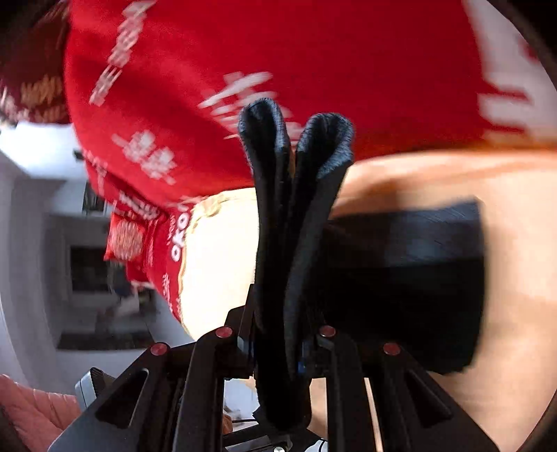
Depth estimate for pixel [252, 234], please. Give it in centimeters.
around 41.4 centimeters
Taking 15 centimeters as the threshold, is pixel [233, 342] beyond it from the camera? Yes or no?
no
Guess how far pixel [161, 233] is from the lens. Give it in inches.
around 40.0 inches
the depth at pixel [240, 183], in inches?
around 17.7 inches
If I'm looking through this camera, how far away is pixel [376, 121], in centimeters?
around 18.1 centimeters
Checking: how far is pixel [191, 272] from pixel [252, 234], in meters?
around 0.280 meters
